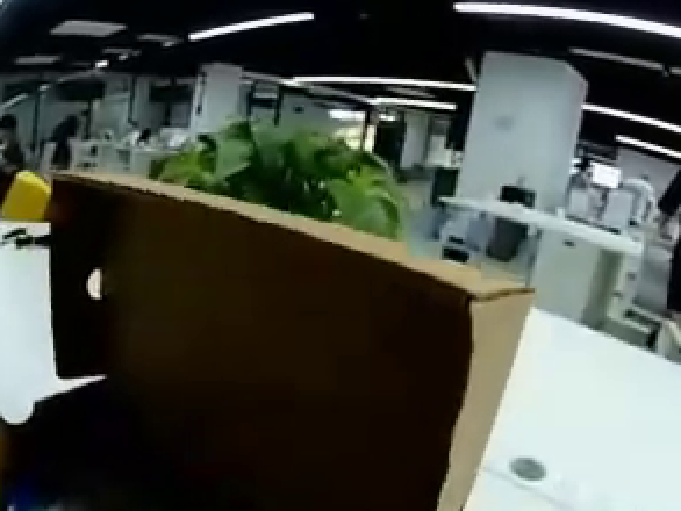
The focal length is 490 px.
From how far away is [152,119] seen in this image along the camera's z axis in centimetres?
624.6

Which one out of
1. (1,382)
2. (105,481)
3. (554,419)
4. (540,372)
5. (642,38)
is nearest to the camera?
(105,481)

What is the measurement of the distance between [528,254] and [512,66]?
8.042 ft

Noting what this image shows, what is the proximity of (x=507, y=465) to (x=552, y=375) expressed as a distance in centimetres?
28.0

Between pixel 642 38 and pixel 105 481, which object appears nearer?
pixel 105 481

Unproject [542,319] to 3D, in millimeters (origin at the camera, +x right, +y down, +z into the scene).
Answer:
(413, 122, 942)

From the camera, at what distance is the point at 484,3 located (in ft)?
12.82

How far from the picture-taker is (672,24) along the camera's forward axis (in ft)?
9.92

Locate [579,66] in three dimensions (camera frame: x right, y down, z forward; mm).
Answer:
(2770, -2439, 5179)

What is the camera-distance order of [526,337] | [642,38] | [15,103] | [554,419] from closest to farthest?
[554,419]
[526,337]
[642,38]
[15,103]

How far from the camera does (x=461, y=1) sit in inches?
158.97

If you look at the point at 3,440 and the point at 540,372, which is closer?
the point at 3,440

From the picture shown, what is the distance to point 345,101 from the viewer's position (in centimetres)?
621.3

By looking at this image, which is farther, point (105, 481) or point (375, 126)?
point (375, 126)

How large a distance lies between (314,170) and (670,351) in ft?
6.19

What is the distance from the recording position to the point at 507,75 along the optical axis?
540.2 cm

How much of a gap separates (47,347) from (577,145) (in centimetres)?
610.4

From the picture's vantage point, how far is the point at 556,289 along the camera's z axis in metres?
2.95

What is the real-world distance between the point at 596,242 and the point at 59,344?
3.04m

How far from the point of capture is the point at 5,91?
5057 millimetres

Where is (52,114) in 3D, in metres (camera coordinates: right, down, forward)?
(-3.751, -2.009, 5.490)

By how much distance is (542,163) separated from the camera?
531.7 centimetres

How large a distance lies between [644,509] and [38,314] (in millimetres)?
839
